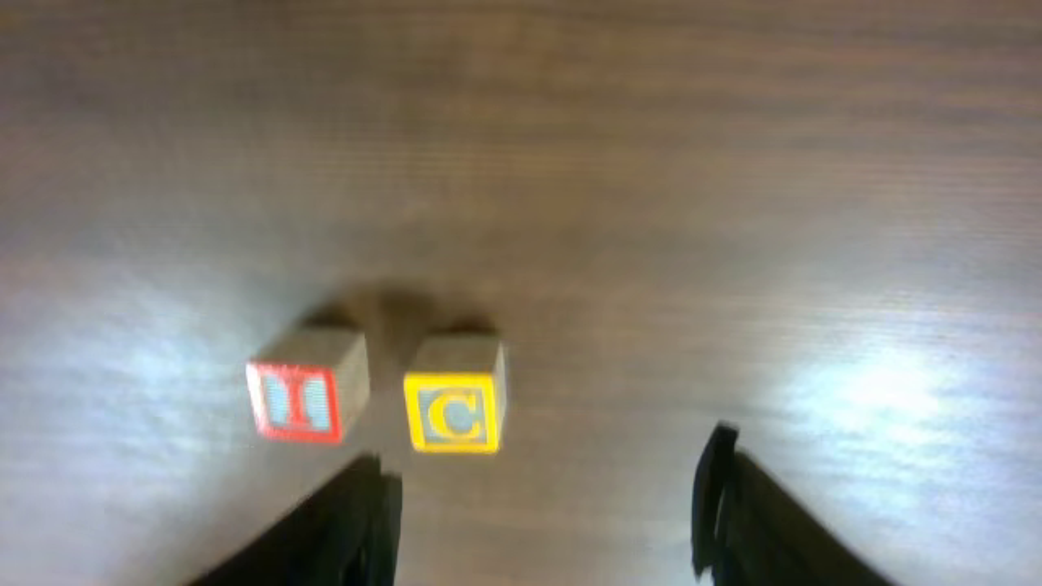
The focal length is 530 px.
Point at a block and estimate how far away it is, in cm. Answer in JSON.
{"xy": [310, 371], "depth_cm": 16.8}
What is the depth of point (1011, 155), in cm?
15.4
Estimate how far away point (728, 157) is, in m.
0.161
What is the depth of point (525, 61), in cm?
15.7
